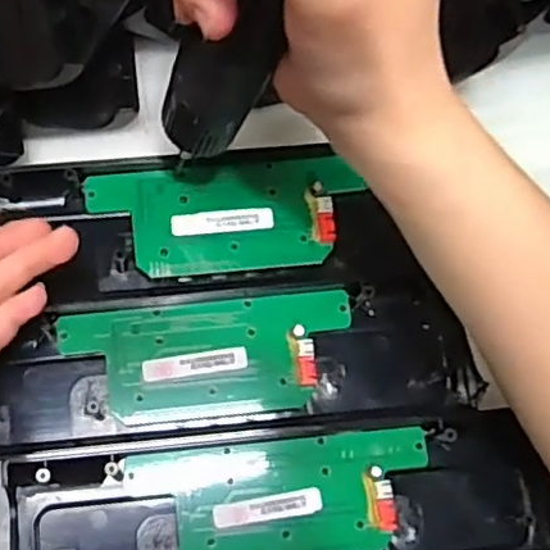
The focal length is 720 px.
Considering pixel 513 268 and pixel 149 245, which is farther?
pixel 149 245

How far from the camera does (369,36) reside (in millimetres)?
208

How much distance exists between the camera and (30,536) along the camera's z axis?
302 millimetres

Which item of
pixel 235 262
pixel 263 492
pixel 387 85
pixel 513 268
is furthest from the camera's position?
pixel 235 262

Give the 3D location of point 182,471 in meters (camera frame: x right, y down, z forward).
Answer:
(-0.042, 0.090, 0.319)

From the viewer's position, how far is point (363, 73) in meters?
0.219

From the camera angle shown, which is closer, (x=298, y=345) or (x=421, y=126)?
(x=421, y=126)

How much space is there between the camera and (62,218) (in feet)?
1.141

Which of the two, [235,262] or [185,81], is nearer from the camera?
[185,81]

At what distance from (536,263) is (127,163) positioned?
19.2 centimetres

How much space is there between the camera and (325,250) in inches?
14.10

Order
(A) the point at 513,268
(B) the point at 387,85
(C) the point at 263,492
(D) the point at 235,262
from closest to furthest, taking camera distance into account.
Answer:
(B) the point at 387,85, (A) the point at 513,268, (C) the point at 263,492, (D) the point at 235,262

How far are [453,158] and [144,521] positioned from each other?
0.201 metres

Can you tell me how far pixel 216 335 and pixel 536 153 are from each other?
0.633ft

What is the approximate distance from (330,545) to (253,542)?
0.034 metres

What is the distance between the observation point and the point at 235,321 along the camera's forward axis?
13.52 inches

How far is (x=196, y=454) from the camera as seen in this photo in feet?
1.058

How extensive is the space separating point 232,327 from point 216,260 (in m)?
0.034

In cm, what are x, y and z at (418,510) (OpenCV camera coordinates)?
(6.6, 11.0, 33.4)

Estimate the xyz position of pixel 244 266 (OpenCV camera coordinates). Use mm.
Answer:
(-16, -4, 353)

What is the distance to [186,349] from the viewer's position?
33.6 cm

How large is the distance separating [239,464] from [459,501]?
0.344 ft

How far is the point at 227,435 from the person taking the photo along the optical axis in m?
0.328
